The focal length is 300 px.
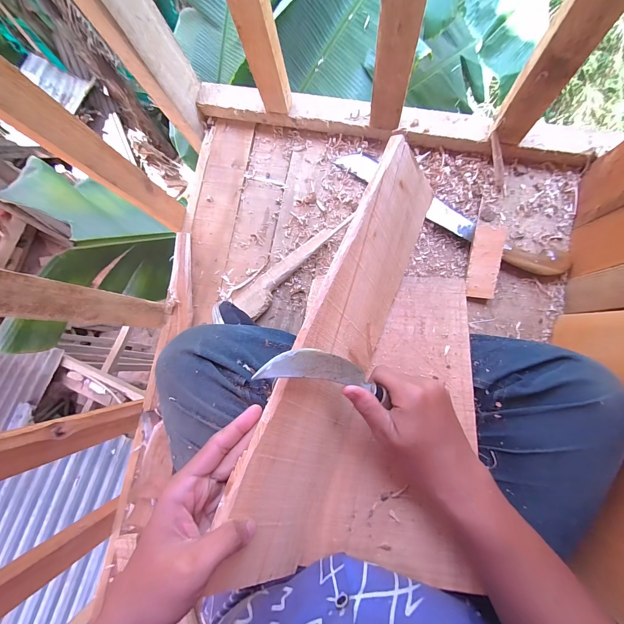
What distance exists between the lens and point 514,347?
36.3cm

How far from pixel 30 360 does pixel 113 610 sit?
6.826 feet

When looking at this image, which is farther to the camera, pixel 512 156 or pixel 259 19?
pixel 512 156

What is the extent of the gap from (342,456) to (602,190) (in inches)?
21.79

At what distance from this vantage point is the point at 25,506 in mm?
1410

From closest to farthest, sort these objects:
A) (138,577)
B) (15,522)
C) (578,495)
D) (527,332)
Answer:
1. (138,577)
2. (578,495)
3. (527,332)
4. (15,522)

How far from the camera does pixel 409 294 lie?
0.378m

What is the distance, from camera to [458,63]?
1.536 m

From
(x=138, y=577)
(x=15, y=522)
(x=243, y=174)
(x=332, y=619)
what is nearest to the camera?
(x=138, y=577)

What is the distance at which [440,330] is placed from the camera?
14.21 inches

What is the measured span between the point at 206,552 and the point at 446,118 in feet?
2.186

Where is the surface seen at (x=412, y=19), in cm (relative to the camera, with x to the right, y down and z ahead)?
(12.1, -35.0, 35.5)

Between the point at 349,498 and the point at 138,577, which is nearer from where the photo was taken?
the point at 138,577

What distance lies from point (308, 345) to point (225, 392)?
14.2 cm

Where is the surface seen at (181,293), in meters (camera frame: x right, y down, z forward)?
(-0.255, -0.036, 0.576)

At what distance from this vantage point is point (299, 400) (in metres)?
0.260

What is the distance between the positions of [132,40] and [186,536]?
2.009 ft

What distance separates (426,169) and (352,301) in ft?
1.289

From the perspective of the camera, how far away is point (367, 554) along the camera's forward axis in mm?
305

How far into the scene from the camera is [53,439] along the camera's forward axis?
41.8cm

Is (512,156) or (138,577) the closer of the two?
(138,577)

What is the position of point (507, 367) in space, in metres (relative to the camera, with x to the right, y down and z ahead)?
(0.227, 0.065, 0.344)

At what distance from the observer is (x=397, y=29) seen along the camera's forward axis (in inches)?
14.39
